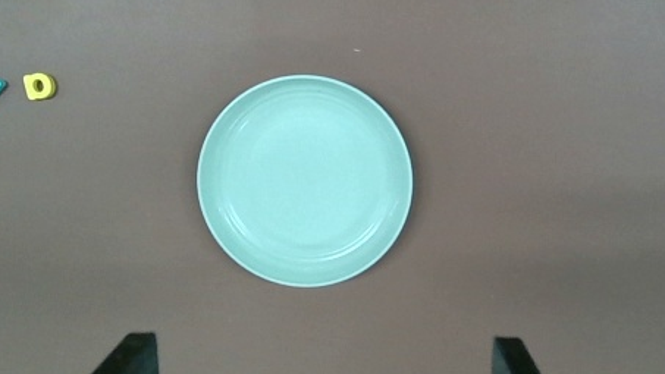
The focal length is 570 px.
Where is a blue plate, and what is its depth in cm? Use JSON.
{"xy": [303, 163], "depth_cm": 53.9}
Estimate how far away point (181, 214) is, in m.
0.55
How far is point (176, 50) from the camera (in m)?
0.53
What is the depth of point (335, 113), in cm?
52.9
